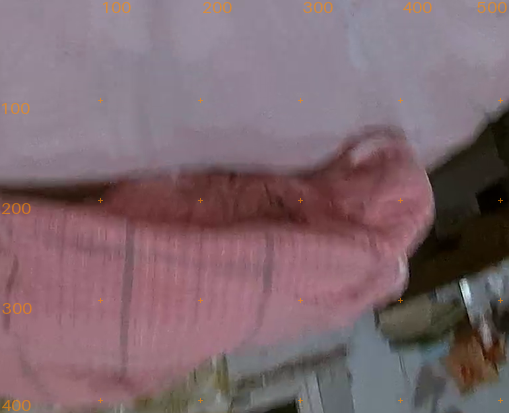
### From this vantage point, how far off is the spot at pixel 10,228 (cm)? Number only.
30.7

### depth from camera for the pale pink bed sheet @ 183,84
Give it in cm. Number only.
25.9

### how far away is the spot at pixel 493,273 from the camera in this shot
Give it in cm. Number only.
96.0

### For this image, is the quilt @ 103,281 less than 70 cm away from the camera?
Yes

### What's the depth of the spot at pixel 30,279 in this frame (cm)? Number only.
31.0

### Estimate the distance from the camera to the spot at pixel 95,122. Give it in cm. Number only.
27.4

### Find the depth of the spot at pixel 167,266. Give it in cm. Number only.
32.2

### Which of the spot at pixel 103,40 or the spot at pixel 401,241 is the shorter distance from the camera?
spot at pixel 103,40

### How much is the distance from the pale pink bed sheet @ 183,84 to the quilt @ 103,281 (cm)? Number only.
17.3

